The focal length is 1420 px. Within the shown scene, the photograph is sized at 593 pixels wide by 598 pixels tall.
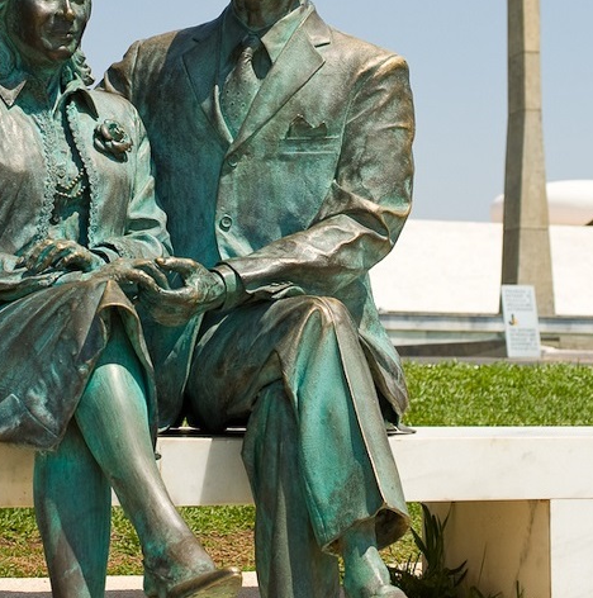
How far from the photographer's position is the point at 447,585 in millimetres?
3976

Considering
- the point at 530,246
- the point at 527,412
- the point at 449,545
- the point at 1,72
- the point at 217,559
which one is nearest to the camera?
the point at 1,72

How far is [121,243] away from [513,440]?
3.42 feet

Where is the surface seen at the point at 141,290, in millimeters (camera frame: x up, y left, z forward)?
(17, 326, 2984)

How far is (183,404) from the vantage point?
331cm

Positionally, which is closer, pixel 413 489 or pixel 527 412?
pixel 413 489

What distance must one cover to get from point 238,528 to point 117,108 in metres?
2.44

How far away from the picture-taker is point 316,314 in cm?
292

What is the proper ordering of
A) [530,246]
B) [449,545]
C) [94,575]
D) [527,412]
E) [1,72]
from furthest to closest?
1. [530,246]
2. [527,412]
3. [449,545]
4. [1,72]
5. [94,575]

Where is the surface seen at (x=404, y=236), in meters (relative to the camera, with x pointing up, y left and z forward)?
(1.11, -1.92, 25.20)

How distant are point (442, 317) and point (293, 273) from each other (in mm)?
10530

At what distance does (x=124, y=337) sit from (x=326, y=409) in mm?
429

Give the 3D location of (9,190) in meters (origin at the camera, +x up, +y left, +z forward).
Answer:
(0.24, 0.63, 3.11)

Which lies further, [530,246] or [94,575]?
[530,246]

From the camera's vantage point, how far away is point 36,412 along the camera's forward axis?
2769mm

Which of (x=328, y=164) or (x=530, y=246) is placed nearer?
(x=328, y=164)

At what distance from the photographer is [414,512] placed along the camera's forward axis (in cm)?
567

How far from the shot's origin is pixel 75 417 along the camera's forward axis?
108 inches

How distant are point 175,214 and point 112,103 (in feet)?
1.05

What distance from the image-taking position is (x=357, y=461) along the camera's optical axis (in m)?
2.83

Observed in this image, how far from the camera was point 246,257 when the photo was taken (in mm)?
3143

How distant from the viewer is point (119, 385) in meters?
2.72

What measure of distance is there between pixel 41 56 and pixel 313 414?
1.04 meters
